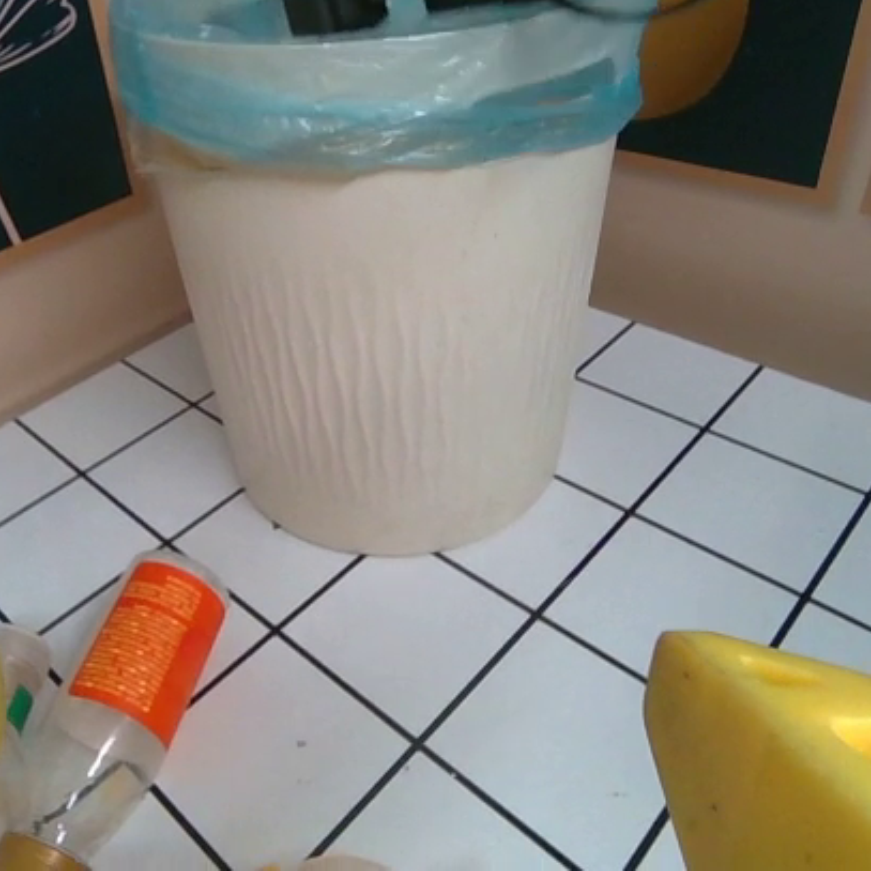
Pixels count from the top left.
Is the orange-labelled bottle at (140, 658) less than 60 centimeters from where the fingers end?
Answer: yes
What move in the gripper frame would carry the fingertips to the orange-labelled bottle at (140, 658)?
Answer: left: 8.1 centimeters, down: 22.1 centimeters and forward: 21.7 centimeters
